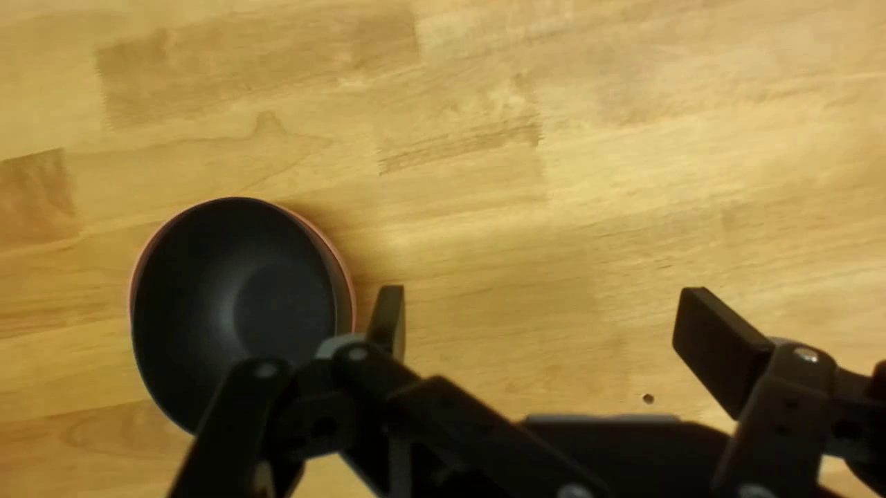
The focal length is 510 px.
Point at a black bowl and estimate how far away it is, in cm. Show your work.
Pixel: (241, 292)
Endpoints: (135, 355), (324, 237)
Size in pixels = √((324 − 135)² + (355 − 237)²) = 223 px
Real size ≈ 17.1 cm
Distance = focal length × real size / size in pixels = 510 × 17.1 / 223 = 39.1 cm
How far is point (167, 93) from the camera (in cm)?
42.3
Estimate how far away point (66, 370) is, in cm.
45.6
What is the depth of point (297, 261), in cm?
41.3
